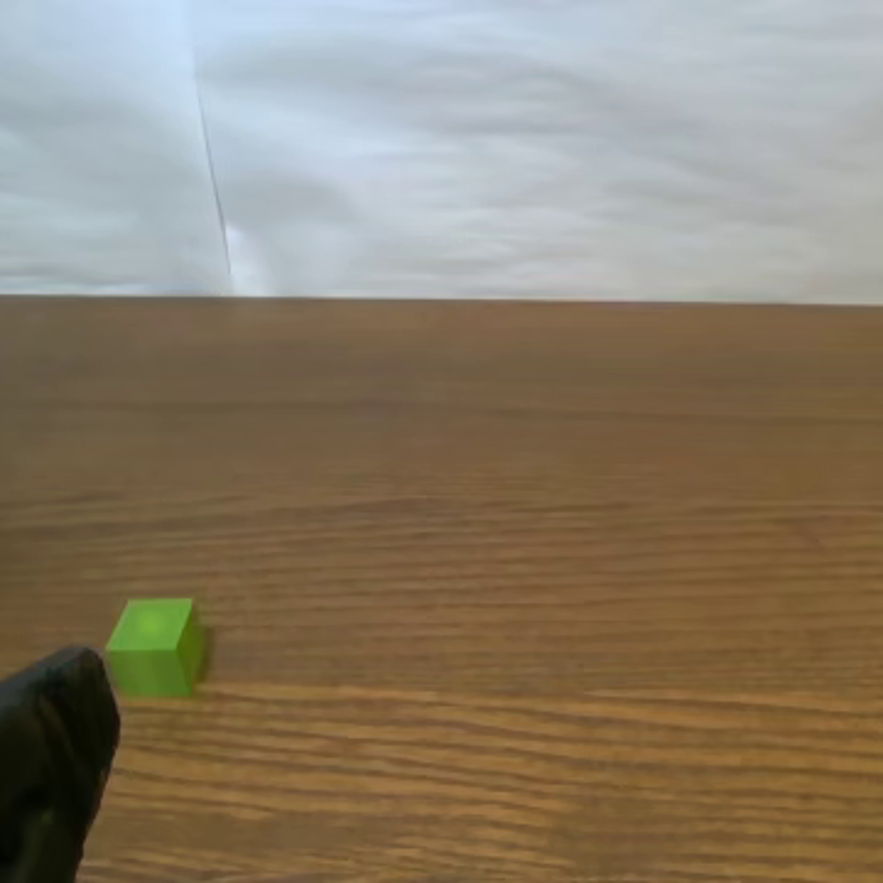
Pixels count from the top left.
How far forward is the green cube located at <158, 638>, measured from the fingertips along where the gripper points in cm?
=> roughly 13.1 centimetres
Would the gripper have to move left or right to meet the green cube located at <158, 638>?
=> left
